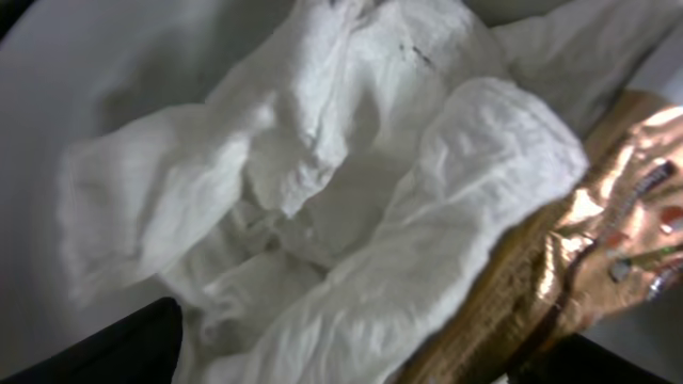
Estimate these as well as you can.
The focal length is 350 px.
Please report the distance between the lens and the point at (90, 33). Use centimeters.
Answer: 9.6 centimeters
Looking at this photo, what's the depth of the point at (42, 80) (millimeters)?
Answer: 102 millimeters
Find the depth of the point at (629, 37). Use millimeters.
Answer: 79 millimeters
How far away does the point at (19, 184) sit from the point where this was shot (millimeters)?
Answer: 113 millimeters
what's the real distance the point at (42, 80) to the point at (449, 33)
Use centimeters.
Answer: 11.8 centimeters
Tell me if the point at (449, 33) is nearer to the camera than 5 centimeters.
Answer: no
